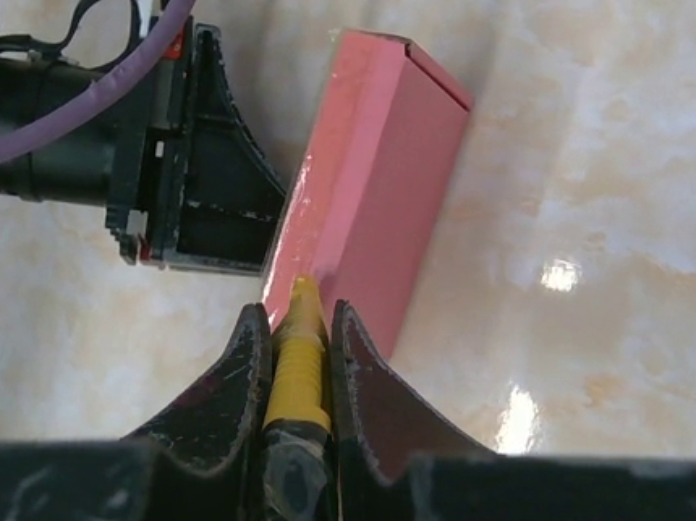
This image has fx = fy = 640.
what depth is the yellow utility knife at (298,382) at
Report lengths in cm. Somewhere near 10.5 cm.
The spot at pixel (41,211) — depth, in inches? Depth: 14.9 in.
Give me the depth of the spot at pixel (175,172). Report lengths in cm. Looks like 24.6 cm.
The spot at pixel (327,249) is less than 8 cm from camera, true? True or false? False.
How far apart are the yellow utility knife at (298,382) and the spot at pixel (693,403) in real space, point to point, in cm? I'd say 19.3 cm.
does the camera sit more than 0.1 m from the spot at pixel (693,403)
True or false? True.
